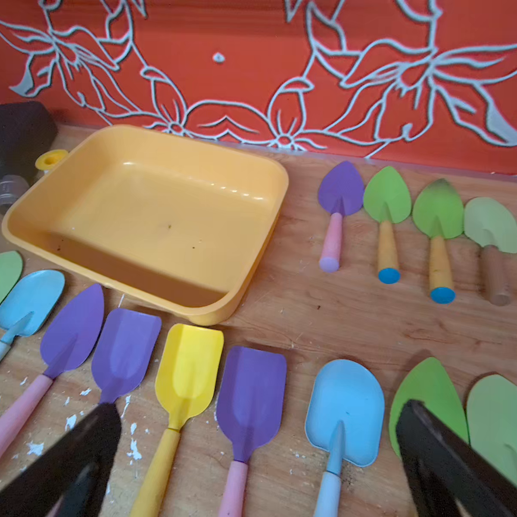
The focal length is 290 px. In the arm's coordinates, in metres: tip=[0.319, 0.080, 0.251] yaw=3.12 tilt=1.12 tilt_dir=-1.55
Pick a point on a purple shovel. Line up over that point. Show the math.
Purple shovel: at (252, 392)
Where the gripper would land: (278, 466)
Offset right in the picture ≈ -0.026 m
Offset up in the picture ≈ 0.061 m
Picture right, in the arm's axes = (cos(yaw), sin(yaw)) = (cos(3.12), sin(3.12)) = (-1.000, 0.022)
Picture up, in the arm's axes = (-sin(yaw), cos(yaw)) = (-0.022, -1.000)
Move = offset right * picture right + offset up * picture up = -0.026 * (-1.000, 0.022) + 0.061 * (-0.022, -1.000) = (0.025, -0.062) m
New position = tip + move = (0.319, 0.080) + (0.025, -0.062) = (0.344, 0.018) m
Distance to move = sqrt(0.025^2 + (-0.062)^2) = 0.067 m
Lined up already (within 0.02 m)? 0.067 >= 0.02, so no
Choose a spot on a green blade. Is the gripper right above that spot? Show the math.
Green blade: at (387, 198)
Where the gripper would land: (278, 466)
Offset right in the picture ≈ 0.183 m
Offset up in the picture ≈ 0.331 m
Picture right, in the arm's axes = (cos(yaw), sin(yaw)) = (cos(3.12), sin(3.12)) = (-1.000, 0.022)
Picture up, in the arm's axes = (-sin(yaw), cos(yaw)) = (-0.022, -1.000)
Move = offset right * picture right + offset up * picture up = 0.183 * (-1.000, 0.022) + 0.331 * (-0.022, -1.000) = (-0.190, -0.327) m
New position = tip + move = (0.319, 0.080) + (-0.190, -0.327) = (0.129, -0.247) m
Distance to move = sqrt((-0.190)^2 + (-0.327)^2) = 0.378 m
Lined up (within 0.02 m)? 0.378 >= 0.02, so no
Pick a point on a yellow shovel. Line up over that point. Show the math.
Yellow shovel: at (186, 378)
Where the gripper would land: (278, 466)
Offset right in the picture ≈ -0.103 m
Offset up in the picture ≈ 0.077 m
Picture right, in the arm's axes = (cos(yaw), sin(yaw)) = (cos(3.12), sin(3.12)) = (-1.000, 0.022)
Picture up, in the arm's axes = (-sin(yaw), cos(yaw)) = (-0.022, -1.000)
Move = offset right * picture right + offset up * picture up = -0.103 * (-1.000, 0.022) + 0.077 * (-0.022, -1.000) = (0.101, -0.079) m
New position = tip + move = (0.319, 0.080) + (0.101, -0.079) = (0.420, 0.001) m
Distance to move = sqrt(0.101^2 + (-0.079)^2) = 0.128 m
Lined up already (within 0.02 m)? 0.128 >= 0.02, so no
